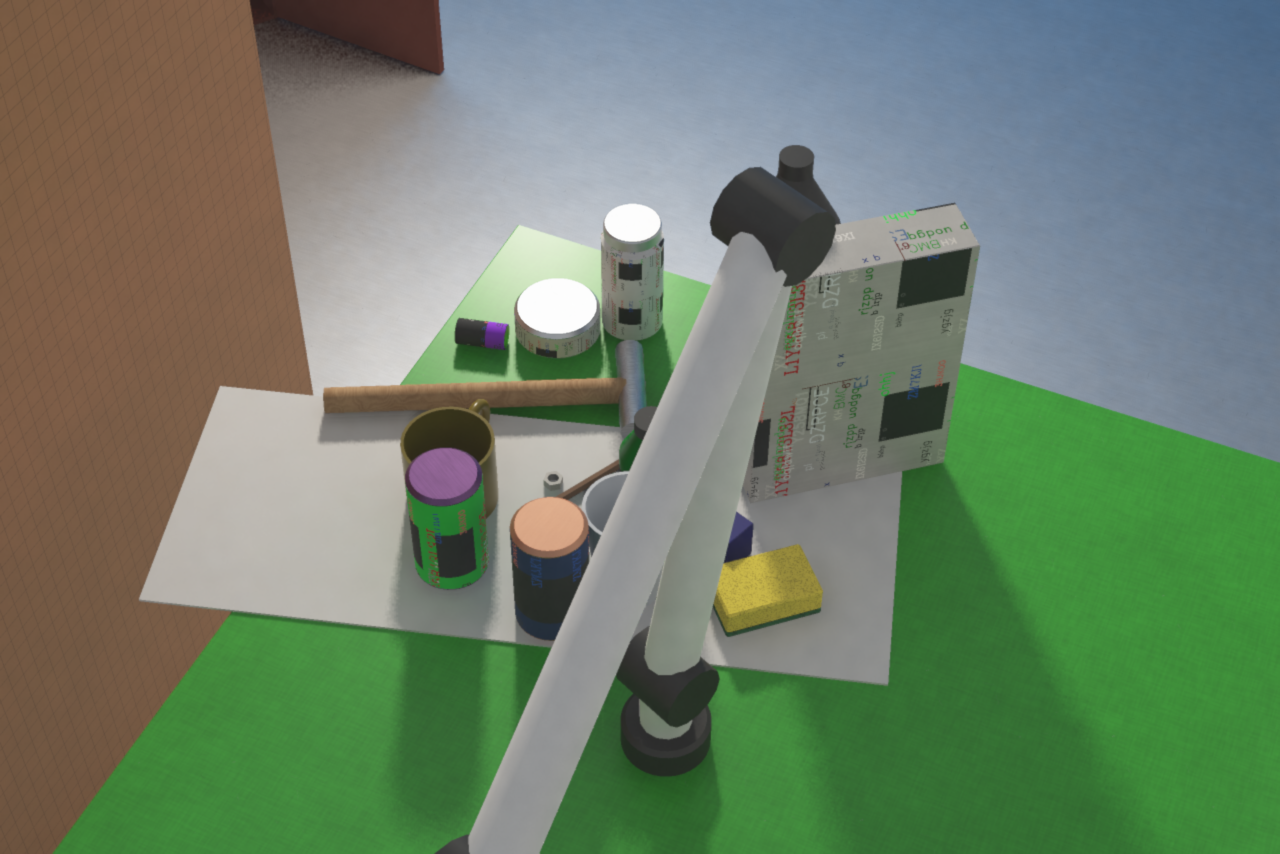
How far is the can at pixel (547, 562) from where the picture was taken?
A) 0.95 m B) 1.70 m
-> B
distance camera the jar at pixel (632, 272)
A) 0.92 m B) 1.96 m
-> B
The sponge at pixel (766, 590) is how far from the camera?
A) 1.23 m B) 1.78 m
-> B
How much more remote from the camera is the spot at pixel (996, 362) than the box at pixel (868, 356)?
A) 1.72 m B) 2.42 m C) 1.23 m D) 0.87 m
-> C
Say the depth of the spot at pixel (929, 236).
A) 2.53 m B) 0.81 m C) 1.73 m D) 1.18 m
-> C
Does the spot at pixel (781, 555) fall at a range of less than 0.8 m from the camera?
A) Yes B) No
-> B
